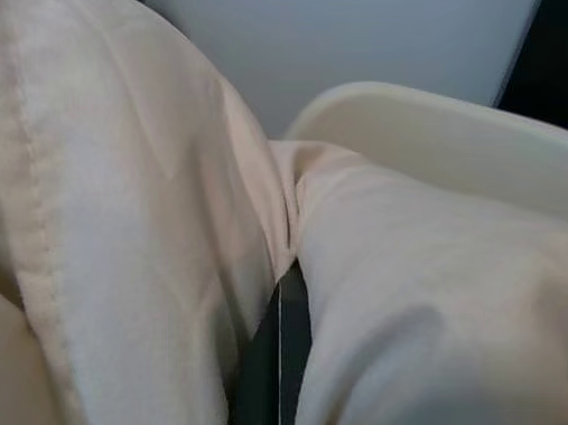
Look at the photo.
Q: Which is nearest the camera out of the surface at (421, 413) and the surface at (50, 40)?
A: surface at (421, 413)
Q: The surface at (86, 276) — depth? Report lengths in centimetres. Number only.
A: 6.9
Q: what is distance of the surface at (232, 310) to the camera
Report lengths in centimetres. Number only.
A: 7.8
Q: Let me know the depth of the surface at (173, 337). Report lengths in centimetres. Number only.
A: 6.6
Q: Find the distance between the surface at (50, 350) and the camera. Report lengths in centimetres. Number only.
A: 6.8
Q: From the camera, how far is the surface at (205, 319)? Report lengths in centimetres. Number only.
A: 7.1
